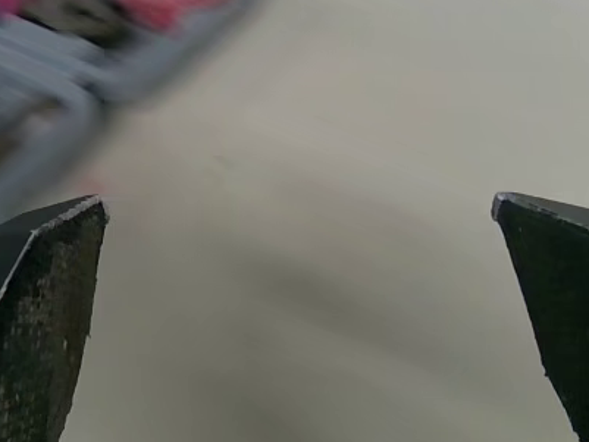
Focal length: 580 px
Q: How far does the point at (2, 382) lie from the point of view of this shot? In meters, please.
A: Close to 0.060 meters.
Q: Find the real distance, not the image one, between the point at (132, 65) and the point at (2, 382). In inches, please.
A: ~7.4 inches
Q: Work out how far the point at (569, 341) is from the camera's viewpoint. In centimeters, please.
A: Approximately 8.4 centimeters.
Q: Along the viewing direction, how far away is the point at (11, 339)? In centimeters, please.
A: The depth is 6.2 centimeters.
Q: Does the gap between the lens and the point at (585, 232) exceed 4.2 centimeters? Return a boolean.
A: true
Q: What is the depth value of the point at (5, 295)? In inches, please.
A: Estimated at 2.4 inches.
